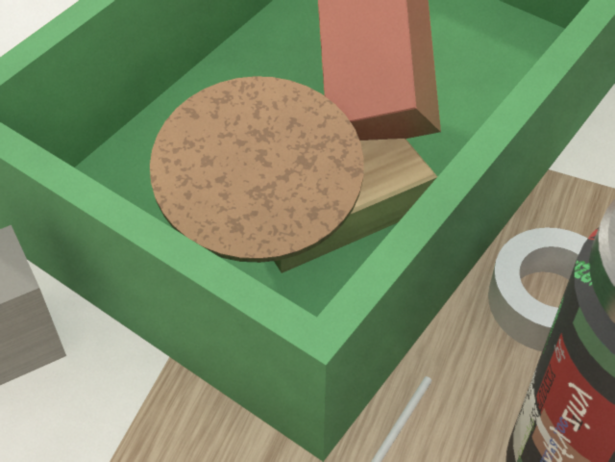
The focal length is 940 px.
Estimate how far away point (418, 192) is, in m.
0.427
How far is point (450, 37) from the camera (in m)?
0.519
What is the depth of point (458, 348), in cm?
40.0
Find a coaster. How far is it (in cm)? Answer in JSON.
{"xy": [257, 168], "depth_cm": 39.5}
